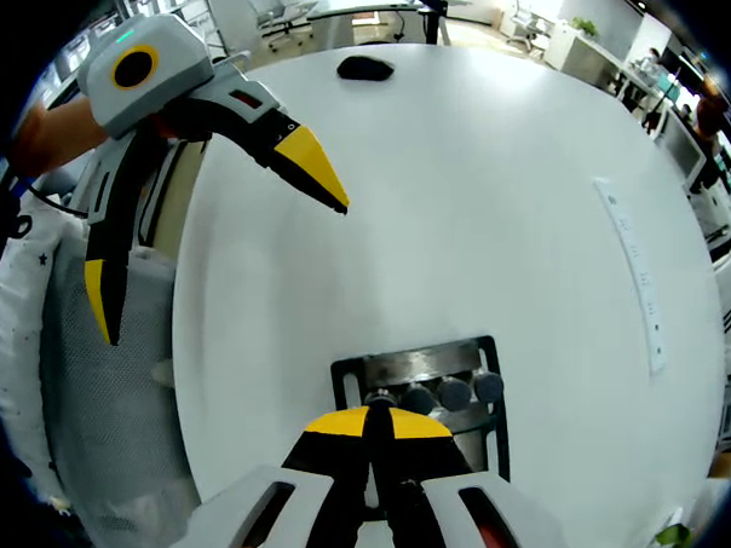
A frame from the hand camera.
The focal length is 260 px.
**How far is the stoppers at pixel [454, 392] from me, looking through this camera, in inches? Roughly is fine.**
5

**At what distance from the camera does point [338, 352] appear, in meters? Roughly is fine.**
0.20

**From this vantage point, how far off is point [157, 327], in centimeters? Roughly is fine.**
22

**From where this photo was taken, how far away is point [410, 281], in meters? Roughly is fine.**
0.22

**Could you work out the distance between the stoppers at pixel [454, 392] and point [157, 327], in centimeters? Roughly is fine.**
31

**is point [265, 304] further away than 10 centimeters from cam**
yes

